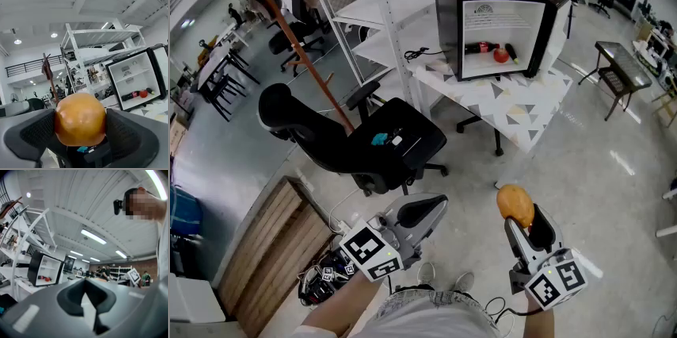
The Euclidean distance from point x=9, y=45 to the round orange fruit located at x=80, y=117 measures 24 feet.
The Euclidean distance from point x=88, y=17 to point x=78, y=46 measures 3 feet.
The Euclidean distance from point x=0, y=90 to point x=57, y=14 measures 19 feet.
From the lens, point x=57, y=14 is about 5 feet away.
Point x=78, y=46 is at a depth of 5 feet.
